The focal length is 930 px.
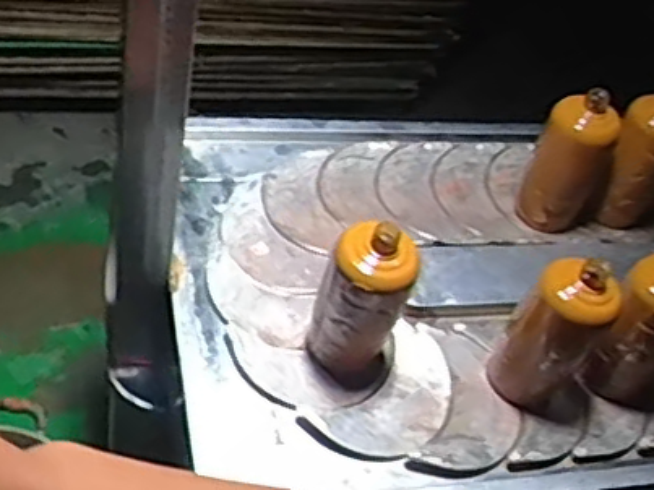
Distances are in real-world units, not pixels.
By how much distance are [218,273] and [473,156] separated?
415mm

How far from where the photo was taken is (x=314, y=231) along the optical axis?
42.54 inches

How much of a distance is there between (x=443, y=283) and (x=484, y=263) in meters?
0.068

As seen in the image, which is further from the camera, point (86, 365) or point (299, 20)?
point (299, 20)

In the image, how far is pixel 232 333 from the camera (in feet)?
3.149

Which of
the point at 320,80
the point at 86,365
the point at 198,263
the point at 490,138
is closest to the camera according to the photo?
the point at 198,263

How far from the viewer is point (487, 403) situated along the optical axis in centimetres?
98.1

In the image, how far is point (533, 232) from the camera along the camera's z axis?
115.9 cm

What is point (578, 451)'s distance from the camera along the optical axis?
953 mm

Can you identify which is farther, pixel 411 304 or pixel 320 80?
pixel 320 80

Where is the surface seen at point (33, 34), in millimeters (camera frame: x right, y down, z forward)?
(-584, -418, 1836)

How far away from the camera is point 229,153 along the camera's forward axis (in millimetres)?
1137

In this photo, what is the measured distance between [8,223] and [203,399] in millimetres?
1065

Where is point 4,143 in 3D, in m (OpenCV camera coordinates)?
(-0.686, -0.216, 1.962)

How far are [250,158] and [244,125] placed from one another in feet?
0.147

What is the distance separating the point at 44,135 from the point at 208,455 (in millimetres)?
1239

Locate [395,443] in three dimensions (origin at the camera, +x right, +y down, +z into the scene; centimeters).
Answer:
(6.7, 19.5, 91.6)

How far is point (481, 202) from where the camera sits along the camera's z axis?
3.878 ft

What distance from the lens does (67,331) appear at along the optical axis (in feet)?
5.518

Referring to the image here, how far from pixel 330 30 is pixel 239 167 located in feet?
3.308

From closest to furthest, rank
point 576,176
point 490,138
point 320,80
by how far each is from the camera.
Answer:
1. point 576,176
2. point 490,138
3. point 320,80

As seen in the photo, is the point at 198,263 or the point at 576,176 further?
the point at 576,176

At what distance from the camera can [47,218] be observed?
74.13 inches
